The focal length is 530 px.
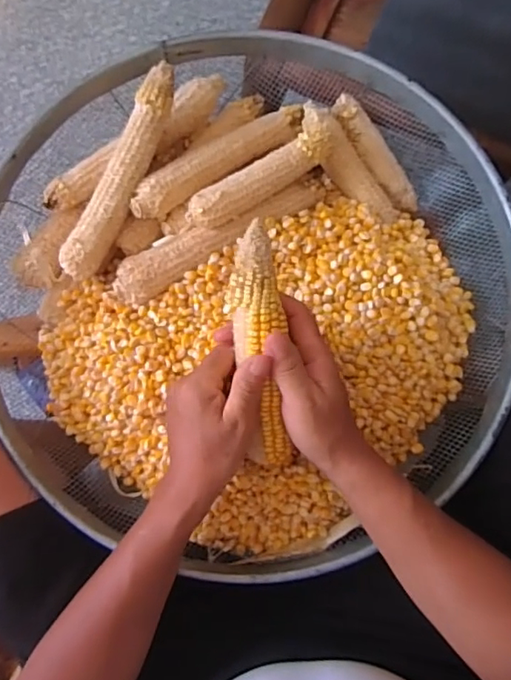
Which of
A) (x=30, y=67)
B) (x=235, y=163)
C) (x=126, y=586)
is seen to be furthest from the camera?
(x=30, y=67)

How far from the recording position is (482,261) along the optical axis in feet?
1.782

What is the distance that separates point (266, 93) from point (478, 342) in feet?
1.382

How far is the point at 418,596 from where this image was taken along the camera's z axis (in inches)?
16.83

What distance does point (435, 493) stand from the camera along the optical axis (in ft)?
1.582

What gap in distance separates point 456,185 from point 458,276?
3.52 inches

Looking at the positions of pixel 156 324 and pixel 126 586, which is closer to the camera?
pixel 126 586

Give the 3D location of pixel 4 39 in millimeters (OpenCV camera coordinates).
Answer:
(-495, -592, 1022)

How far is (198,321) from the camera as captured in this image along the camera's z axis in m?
0.513

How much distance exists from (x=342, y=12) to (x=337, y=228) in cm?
37.1

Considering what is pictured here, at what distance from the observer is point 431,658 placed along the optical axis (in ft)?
1.464

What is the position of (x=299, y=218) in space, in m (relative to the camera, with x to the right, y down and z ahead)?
(0.042, -0.117, 0.520)

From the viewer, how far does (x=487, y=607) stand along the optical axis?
39.6 cm

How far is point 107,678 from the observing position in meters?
0.378

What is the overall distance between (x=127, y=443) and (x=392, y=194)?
1.197 ft

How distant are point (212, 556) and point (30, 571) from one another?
0.522ft

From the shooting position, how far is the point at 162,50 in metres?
0.517

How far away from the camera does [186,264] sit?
1.643 ft

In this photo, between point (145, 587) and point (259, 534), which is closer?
point (145, 587)

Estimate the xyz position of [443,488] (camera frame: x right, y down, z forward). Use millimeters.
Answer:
(167, 134, 480)

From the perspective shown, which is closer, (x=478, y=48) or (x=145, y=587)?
(x=145, y=587)

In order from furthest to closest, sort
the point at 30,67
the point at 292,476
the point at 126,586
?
1. the point at 30,67
2. the point at 292,476
3. the point at 126,586

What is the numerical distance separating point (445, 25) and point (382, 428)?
19.54 inches
